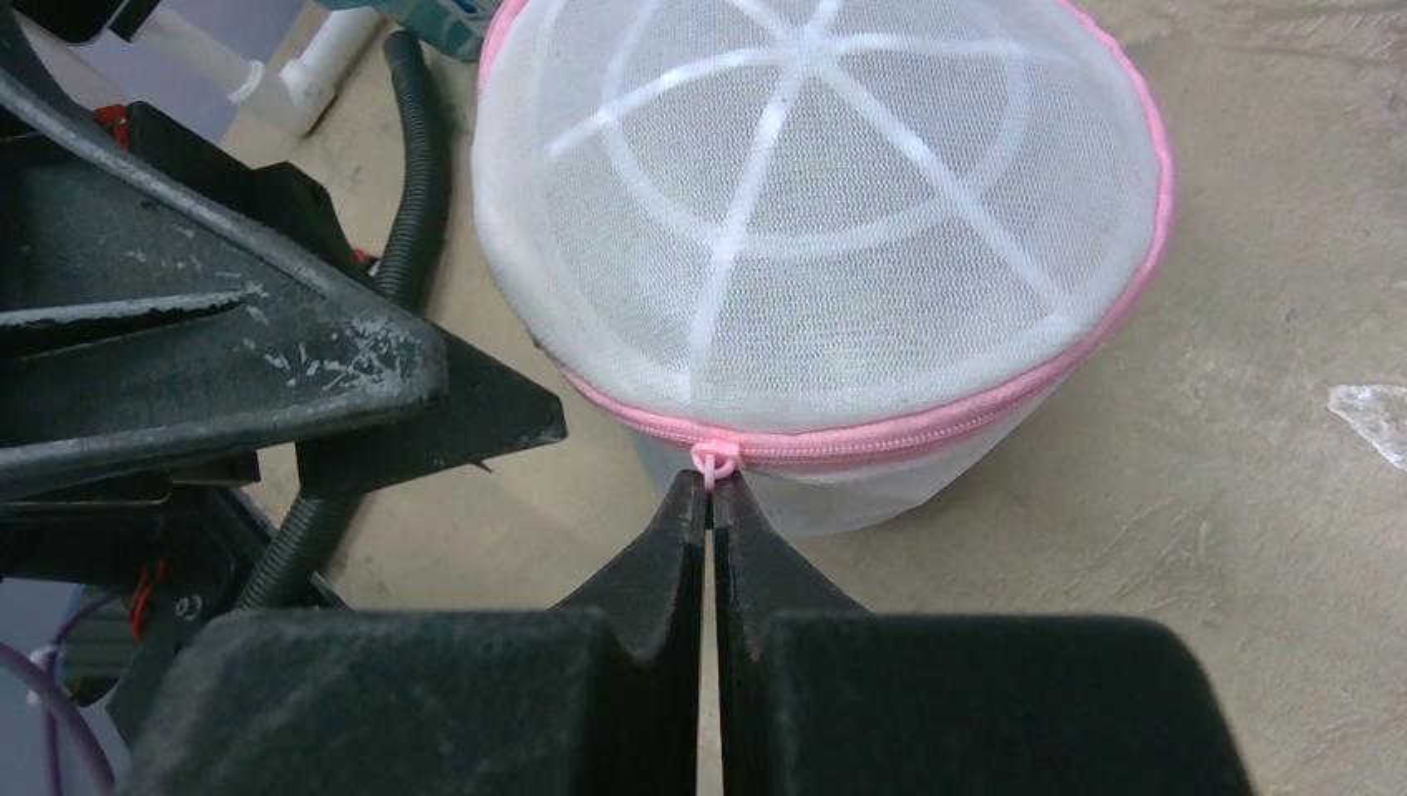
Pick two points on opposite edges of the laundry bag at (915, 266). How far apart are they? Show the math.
Real size ≈ 13.3 cm
Edge pixels: (490, 266), (1155, 266)
Size in the image = 1155 − 490 = 665 px
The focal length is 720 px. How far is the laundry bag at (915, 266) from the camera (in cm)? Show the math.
Distance from the camera = focal length × real size / size in the image = 720 × 13.3 / 665 = 14.4 cm
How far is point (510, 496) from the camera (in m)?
0.326
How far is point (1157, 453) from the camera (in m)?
0.215
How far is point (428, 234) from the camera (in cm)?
39.5
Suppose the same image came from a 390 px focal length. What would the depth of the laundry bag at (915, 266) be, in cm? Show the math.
Distance from the camera = focal length × real size / size in the image = 390 × 13.3 / 665 = 7.8 cm
